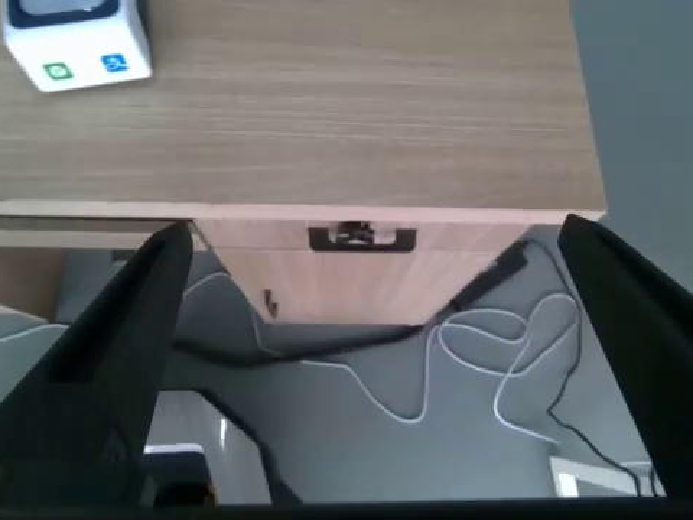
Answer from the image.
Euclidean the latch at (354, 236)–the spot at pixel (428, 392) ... 0.725 metres
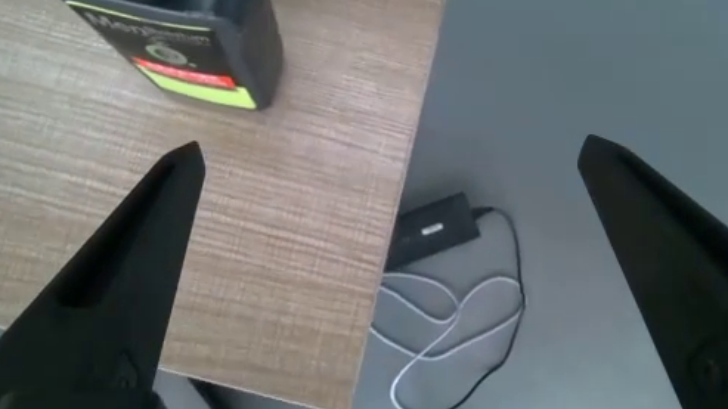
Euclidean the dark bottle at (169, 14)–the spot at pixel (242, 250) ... 0.117 metres
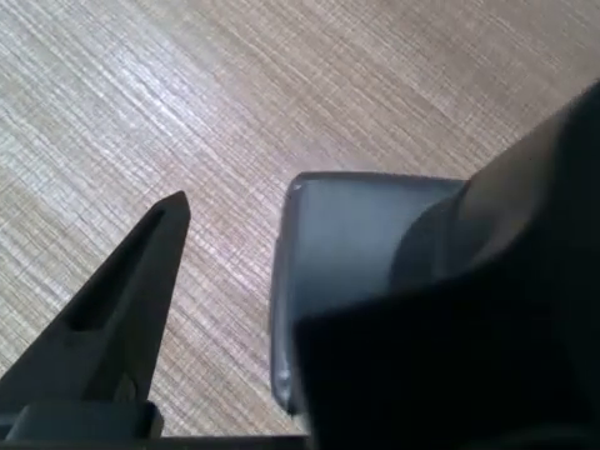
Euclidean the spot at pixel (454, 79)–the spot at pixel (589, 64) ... 0.071 metres
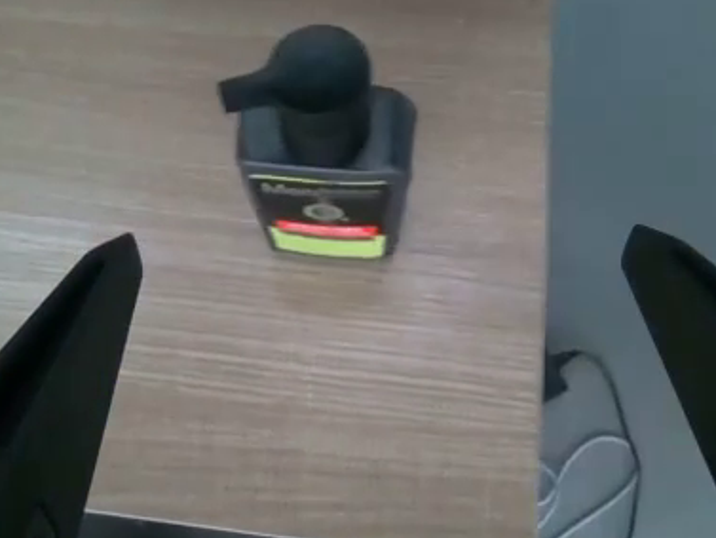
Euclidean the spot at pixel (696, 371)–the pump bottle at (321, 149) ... 0.140 metres
